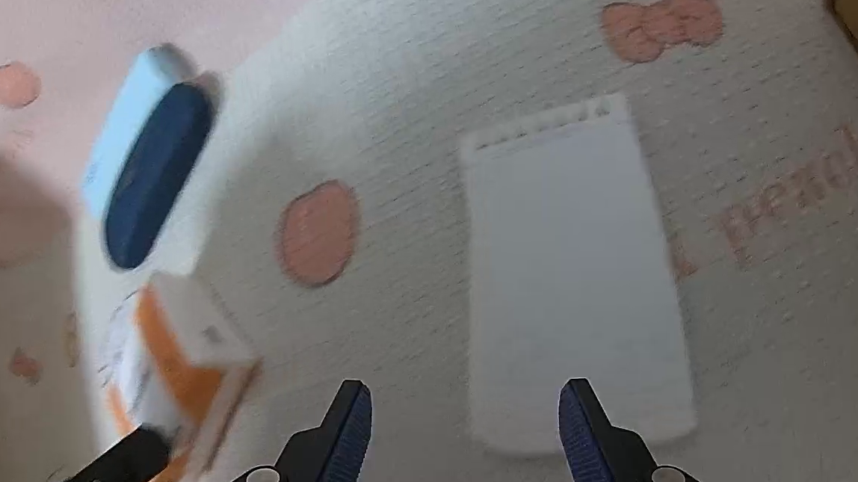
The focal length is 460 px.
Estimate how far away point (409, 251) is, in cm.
21.0
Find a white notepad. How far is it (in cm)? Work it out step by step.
Pixel: (572, 273)
Endpoints: (468, 287), (672, 265)
Span in pixels = sqrt((672 - 468)^2 + (287 - 265)^2) = 205 px
Physical span ≈ 8.4 cm
Depth = focal length * physical span / span in pixels = 460 * 8.4 / 205 = 18.8 cm
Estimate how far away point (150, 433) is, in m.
0.143
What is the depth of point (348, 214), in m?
0.226
